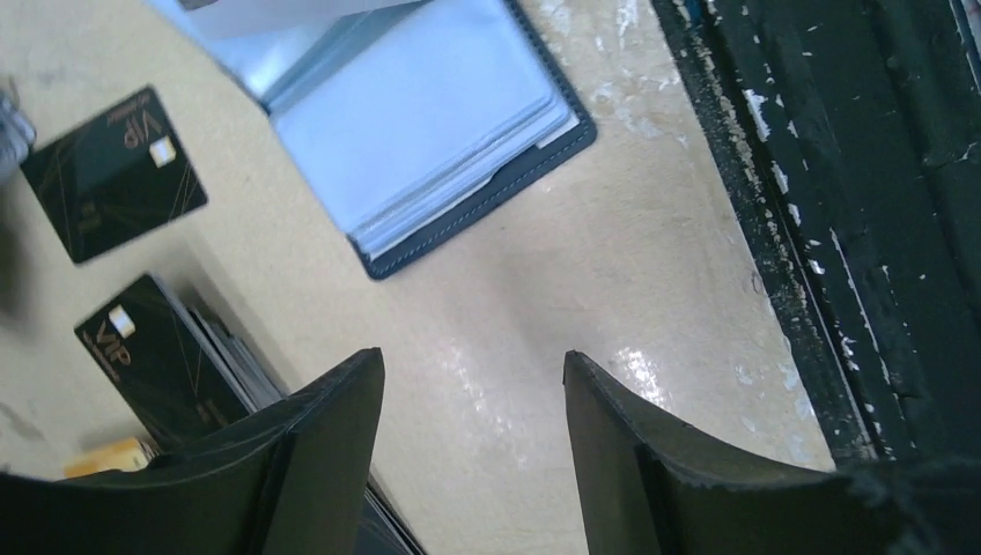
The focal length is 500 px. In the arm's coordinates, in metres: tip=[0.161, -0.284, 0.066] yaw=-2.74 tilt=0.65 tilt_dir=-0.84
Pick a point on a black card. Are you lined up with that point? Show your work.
Black card: at (110, 176)
Spot straight below the gripper: (511, 310)
Offset right in the image ≈ -0.182 m
Offset up in the image ≈ 0.051 m
Image right, in the arm's axes = (cos(yaw), sin(yaw)) = (cos(-2.74), sin(-2.74)) = (-0.920, -0.391)
Image up, in the arm's axes = (-sin(yaw), cos(yaw)) = (0.391, -0.920)
Move = offset right × image right + offset up × image up = -0.182 × (-0.920, -0.391) + 0.051 × (0.391, -0.920) = (0.187, 0.024) m
Goal = tip + move = (0.161, -0.284) + (0.187, 0.024) = (0.348, -0.260) m
Distance to move = √(0.187² + 0.024²) = 0.189 m
Lined up (within 0.02 m)? 0.189 ≥ 0.02, so no
